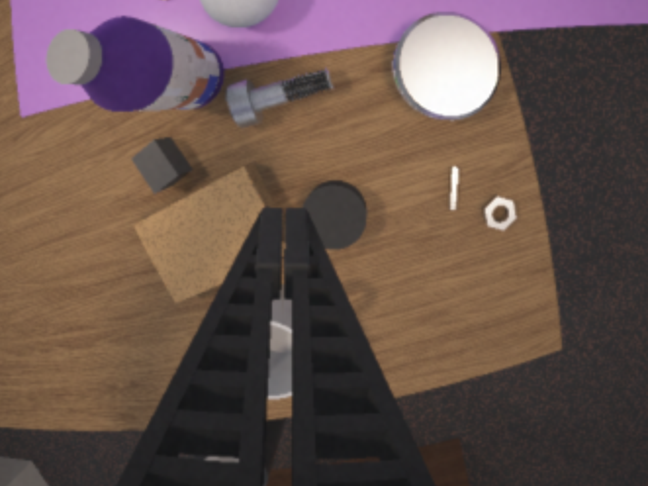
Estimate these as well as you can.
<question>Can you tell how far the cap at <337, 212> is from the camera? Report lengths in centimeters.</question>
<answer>roughly 36.6 centimeters</answer>
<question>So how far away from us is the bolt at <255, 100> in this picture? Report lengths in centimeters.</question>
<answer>roughly 34.6 centimeters</answer>
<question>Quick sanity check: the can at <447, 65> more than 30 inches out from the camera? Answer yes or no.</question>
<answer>no</answer>
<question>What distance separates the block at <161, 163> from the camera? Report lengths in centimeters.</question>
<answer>roughly 36.2 centimeters</answer>
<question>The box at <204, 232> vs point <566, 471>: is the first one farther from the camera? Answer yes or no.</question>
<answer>no</answer>
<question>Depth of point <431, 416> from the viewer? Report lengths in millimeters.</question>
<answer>roughly 1271 millimeters</answer>
